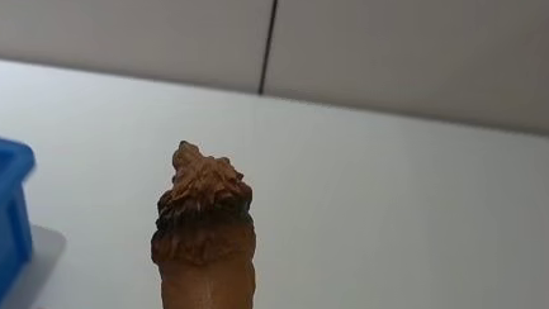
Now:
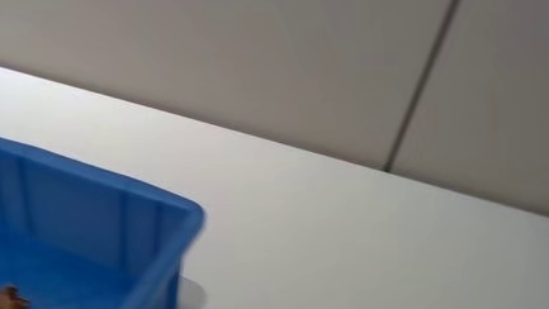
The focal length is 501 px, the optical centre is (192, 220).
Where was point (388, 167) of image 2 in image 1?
[261, 90]
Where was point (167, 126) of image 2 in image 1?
[28, 77]
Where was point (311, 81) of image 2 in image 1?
[166, 10]
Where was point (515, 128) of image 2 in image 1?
[369, 34]
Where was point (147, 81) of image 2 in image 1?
[1, 33]
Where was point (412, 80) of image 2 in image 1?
out of view
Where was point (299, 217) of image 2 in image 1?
[167, 151]
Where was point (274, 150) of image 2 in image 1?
[142, 88]
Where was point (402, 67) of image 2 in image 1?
out of view
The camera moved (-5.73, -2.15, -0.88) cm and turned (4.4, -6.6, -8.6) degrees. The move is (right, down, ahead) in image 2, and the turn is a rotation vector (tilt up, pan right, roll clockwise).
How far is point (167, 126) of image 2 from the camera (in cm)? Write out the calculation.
Same point in image 1: (28, 77)
Lens distortion: small
Corrected for the turn = (28, 77) rotated by (-4.4, 6.6, 8.6) degrees = (111, 104)
Shift in x = 111 - 167 = -56 px
Pixels from centre = 111 - 192 = -81 px
Depth = (focal length * move right - pixels from centre * move ahead) / shift = (501 * (-5.73) - (-81) * (-0.88)) / (-56) = (-2870.73 - 71.28) / (-56) = -2942.01 / (-56) = 52.5 cm
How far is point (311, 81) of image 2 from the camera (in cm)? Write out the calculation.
Same point in image 1: (166, 10)
Lens distortion: small
Corrected for the turn = (166, 10) rotated by (-4.4, 6.6, 8.6) degrees = (252, 56)
Shift in x = 252 - 311 = -59 px
Pixels from centre = 252 - 192 = 60 px
Depth = (focal length * move right - pixels from centre * move ahead) / shift = (501 * (-5.73) - 60 * (-0.88)) / (-59) = (-2870.73 - (-52.8)) / (-59) = -2817.93 / (-59) = 47.8 cm
